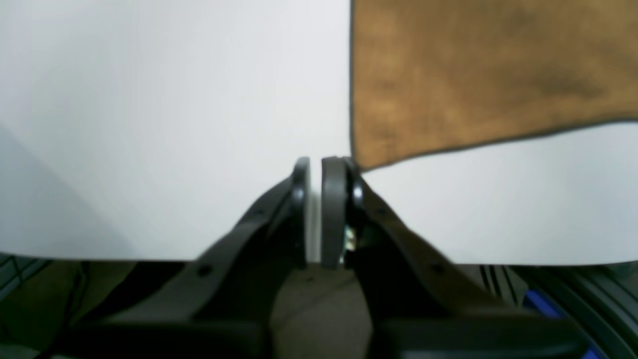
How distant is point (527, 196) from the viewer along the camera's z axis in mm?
162

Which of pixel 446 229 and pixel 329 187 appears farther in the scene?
pixel 446 229

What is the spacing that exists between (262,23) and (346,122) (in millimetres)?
63

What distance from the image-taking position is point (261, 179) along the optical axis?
0.522 ft

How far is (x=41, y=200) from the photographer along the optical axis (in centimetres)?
16.0

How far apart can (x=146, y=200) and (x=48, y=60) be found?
0.085m

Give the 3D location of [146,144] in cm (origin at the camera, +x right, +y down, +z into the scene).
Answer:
(-9.9, -2.1, 15.1)

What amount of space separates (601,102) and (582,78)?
0.061ft

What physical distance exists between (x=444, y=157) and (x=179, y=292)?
143mm

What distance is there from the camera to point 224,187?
16.1 centimetres

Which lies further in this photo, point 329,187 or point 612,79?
point 612,79

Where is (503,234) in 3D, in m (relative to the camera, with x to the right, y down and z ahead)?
(0.114, 0.033, 0.172)

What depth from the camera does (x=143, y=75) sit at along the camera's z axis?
13.7 centimetres

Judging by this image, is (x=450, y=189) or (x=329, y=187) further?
(x=450, y=189)

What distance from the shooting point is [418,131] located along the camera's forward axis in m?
0.147

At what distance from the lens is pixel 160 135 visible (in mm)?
149

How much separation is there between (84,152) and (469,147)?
0.217 metres

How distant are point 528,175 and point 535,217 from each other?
0.030 meters

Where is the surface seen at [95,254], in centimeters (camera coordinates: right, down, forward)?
(-14.9, 4.7, 17.5)

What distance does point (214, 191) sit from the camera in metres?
0.162

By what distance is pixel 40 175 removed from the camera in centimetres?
15.5
